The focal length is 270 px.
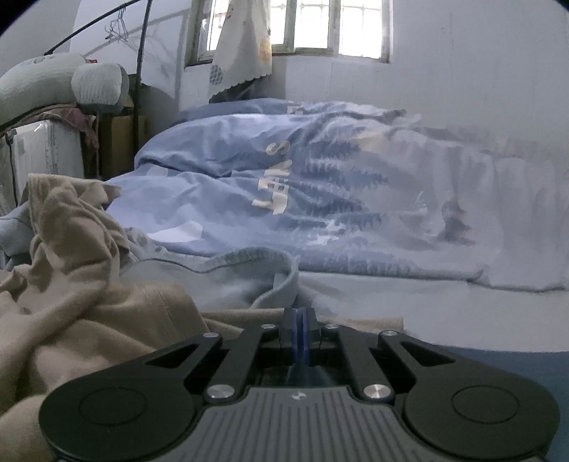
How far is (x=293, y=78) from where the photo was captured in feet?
3.068

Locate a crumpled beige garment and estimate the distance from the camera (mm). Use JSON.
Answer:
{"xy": [78, 277], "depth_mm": 104}

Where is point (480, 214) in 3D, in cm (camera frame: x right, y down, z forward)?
(39.6, -7.6, 47.8)

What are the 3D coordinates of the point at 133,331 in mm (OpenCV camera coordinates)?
(-81, 40, 107)

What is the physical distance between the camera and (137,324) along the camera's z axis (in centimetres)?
11.0

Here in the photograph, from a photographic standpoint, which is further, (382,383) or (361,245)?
(361,245)

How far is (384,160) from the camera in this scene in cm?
54.8

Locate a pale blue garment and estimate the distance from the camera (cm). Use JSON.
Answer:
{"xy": [231, 277], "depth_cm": 24.3}

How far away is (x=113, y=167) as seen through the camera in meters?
0.869

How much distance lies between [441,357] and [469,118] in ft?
3.910

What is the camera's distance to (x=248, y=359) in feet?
0.244

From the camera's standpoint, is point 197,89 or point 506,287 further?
point 197,89

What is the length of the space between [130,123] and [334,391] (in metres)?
1.266

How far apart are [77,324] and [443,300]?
1.125ft

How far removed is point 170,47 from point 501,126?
5.232 ft

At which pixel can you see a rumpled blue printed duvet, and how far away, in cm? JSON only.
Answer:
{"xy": [320, 178], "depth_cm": 55.4}

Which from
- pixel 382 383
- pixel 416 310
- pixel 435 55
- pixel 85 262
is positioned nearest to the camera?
pixel 382 383

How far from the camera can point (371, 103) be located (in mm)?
926

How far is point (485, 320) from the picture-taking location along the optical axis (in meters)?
0.250

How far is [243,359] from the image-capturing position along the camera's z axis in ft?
0.245
